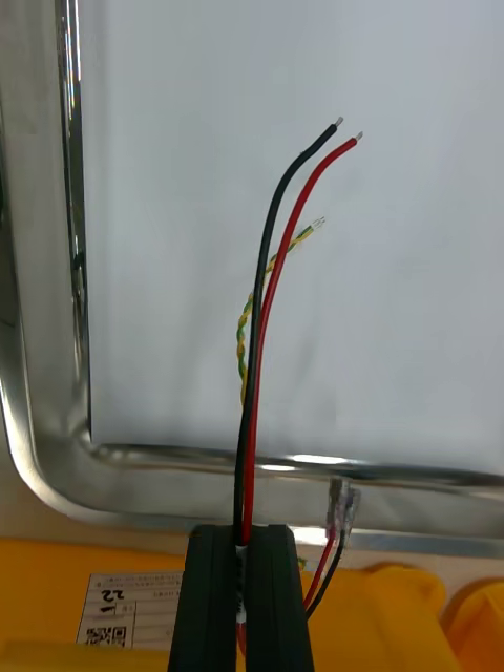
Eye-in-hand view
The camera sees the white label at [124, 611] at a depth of 19 centimeters.
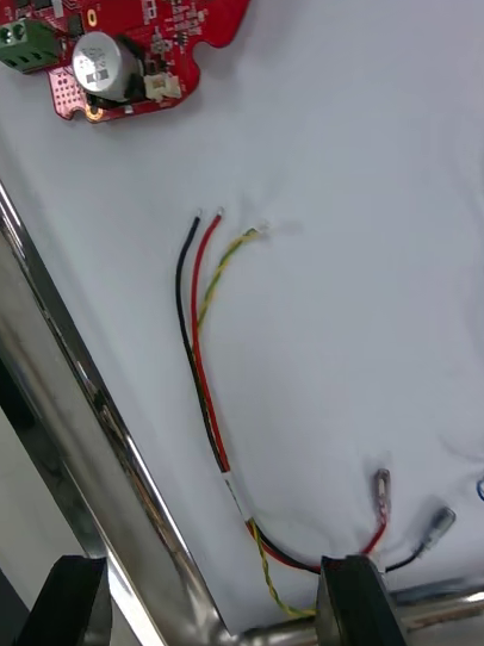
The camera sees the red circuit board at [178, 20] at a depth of 14 centimeters.
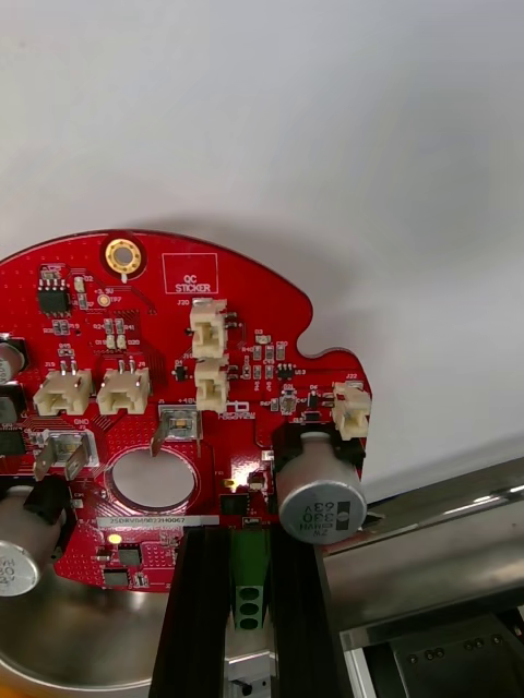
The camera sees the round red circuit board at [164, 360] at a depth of 9 centimeters.
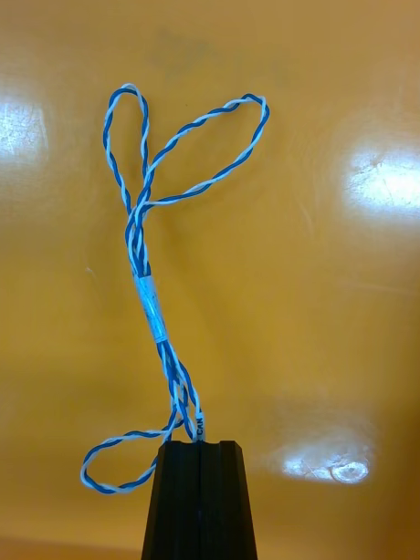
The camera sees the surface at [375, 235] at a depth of 14 centimeters.
